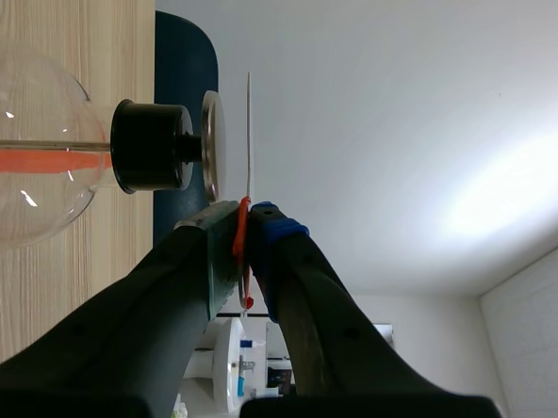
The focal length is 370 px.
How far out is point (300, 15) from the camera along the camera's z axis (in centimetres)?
88.7

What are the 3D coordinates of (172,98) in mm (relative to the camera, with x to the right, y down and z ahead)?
(-179, -185, 613)

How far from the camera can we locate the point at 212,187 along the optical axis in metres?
0.144

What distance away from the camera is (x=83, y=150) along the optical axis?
0.137m

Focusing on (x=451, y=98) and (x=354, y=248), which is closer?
(x=451, y=98)

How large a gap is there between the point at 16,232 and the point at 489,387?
2723 mm

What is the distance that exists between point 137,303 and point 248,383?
2.433 m

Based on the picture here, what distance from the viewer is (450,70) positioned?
1005mm

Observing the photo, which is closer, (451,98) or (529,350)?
(451,98)

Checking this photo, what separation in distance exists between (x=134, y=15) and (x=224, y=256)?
451 mm

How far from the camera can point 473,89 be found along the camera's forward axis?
41.65 inches

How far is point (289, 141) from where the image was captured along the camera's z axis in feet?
4.142

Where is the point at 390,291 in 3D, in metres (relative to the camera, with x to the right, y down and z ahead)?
(0.736, 0.543, 2.425)

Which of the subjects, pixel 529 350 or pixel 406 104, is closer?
pixel 406 104

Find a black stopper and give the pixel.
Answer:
(148, 146)

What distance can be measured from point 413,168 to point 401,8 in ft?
2.092

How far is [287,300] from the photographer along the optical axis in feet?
0.308

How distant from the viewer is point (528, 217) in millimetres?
1621
